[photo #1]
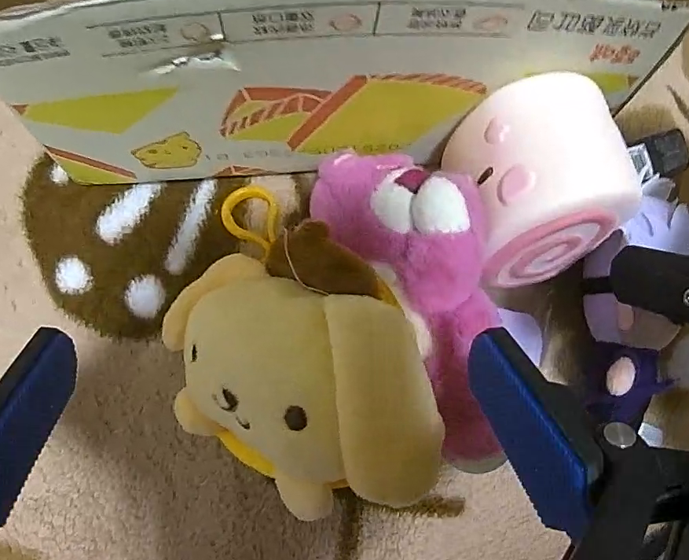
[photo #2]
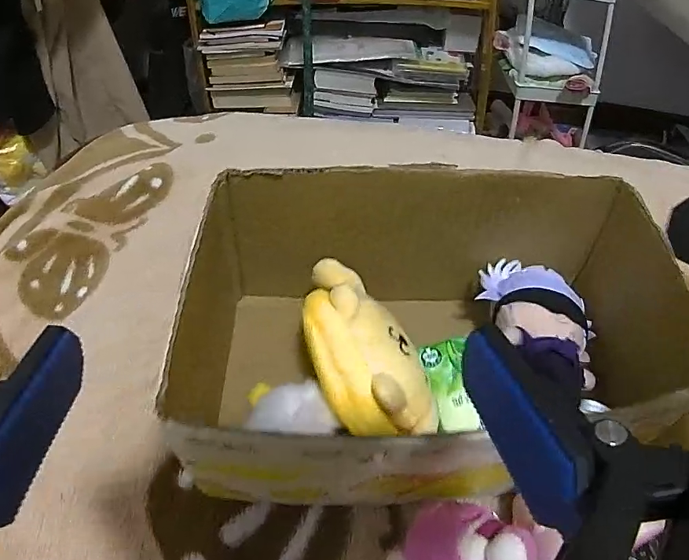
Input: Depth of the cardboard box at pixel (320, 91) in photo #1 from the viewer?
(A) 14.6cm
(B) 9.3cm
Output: A
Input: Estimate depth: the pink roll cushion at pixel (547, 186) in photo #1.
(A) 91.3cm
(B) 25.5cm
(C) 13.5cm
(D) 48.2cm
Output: C
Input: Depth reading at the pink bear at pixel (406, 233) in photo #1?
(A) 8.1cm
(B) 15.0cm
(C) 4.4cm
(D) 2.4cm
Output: B
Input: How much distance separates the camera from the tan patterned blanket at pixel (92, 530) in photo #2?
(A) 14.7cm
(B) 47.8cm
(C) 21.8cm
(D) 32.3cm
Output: C
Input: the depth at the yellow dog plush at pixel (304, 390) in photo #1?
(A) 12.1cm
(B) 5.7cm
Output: A
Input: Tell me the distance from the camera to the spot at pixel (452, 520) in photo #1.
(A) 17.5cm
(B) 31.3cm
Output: A
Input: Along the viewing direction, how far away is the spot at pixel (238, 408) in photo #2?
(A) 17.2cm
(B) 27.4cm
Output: B
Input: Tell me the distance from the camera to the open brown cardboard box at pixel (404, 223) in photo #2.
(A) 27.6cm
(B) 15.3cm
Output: A
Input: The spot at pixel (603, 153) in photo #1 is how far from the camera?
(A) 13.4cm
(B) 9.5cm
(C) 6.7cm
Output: A
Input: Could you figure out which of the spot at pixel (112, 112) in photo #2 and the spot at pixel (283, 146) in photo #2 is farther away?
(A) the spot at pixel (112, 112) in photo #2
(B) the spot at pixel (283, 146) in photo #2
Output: A
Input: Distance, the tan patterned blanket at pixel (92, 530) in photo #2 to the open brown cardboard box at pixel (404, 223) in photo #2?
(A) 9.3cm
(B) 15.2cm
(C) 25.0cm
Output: C
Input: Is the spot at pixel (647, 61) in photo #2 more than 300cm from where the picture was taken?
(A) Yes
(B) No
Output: B
